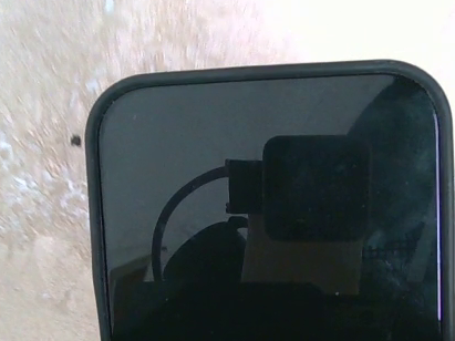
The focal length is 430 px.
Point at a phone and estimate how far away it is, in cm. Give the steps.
Pixel: (271, 203)
Edges: (94, 277), (452, 272)
Span in the image = sqrt((452 - 94)**2 + (277 - 272)**2) = 358 px
Actual span ~ 7.4 cm
Distance from the camera = focal length * actual span / span in the image = 430 * 7.4 / 358 = 8.9 cm
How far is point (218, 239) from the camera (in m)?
0.088
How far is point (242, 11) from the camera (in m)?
0.136
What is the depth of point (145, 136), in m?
0.088
